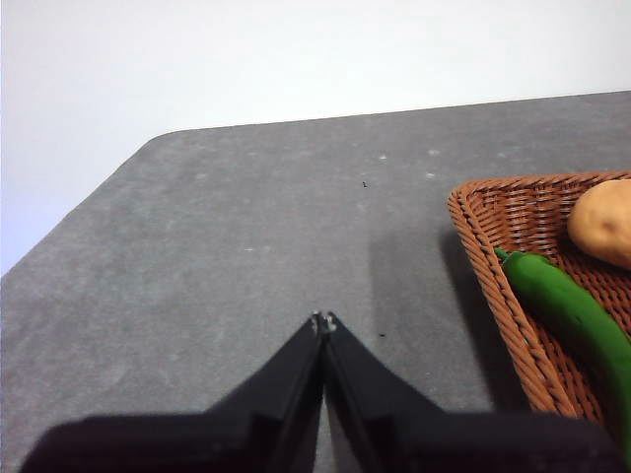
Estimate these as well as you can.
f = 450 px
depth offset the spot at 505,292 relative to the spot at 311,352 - 131 mm
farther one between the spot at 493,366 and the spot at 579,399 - the spot at 493,366
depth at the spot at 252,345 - 311 mm
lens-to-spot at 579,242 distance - 313 mm
